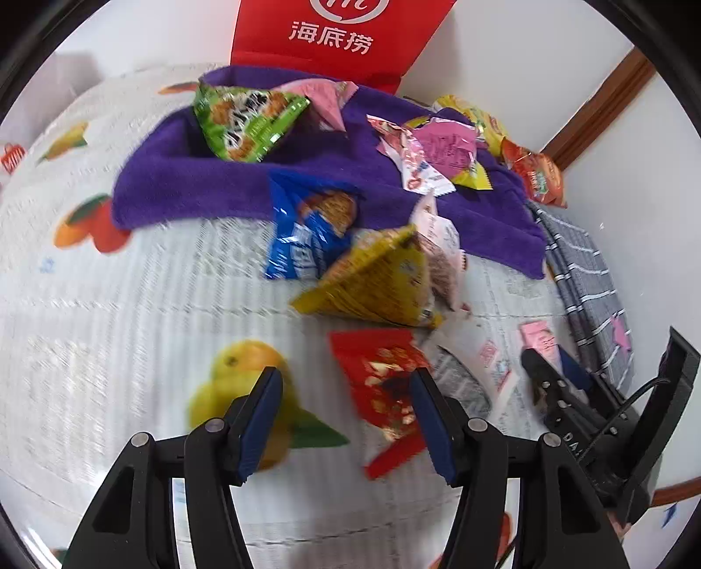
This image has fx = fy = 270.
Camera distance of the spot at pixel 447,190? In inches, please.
Approx. 7.1 inches.
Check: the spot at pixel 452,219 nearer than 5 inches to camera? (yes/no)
No.
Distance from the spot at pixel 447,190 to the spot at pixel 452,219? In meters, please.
Approx. 0.024 meters.
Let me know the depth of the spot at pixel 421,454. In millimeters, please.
Approx. 127 millimeters.
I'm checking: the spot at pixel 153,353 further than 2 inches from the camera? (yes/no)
Yes.
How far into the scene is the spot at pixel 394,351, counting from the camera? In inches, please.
Approx. 5.1 inches.
